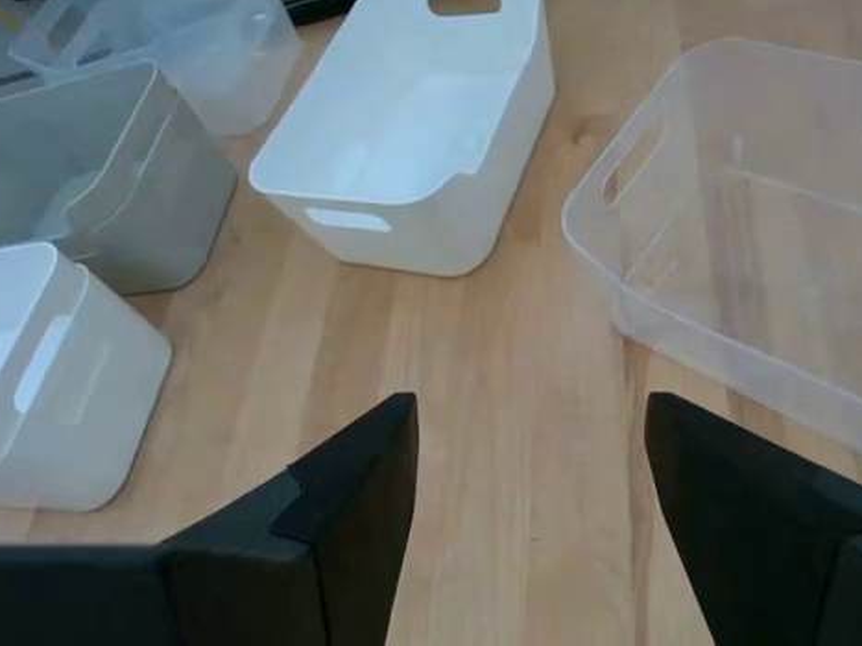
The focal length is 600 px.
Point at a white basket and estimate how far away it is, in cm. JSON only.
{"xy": [388, 165], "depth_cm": 44.2}
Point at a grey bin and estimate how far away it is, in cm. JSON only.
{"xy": [80, 130], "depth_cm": 48.7}
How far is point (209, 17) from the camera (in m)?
0.509
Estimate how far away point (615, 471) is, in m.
0.285
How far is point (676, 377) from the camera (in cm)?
29.8
